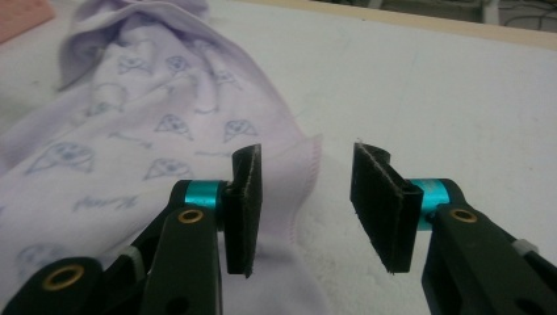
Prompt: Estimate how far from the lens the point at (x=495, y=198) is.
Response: 18.3 cm

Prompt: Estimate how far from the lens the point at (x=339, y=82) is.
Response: 26.9 cm

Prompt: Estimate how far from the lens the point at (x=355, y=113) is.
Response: 24.2 cm

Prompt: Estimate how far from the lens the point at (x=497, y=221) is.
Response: 17.3 cm

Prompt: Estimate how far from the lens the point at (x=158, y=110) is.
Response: 22.4 cm

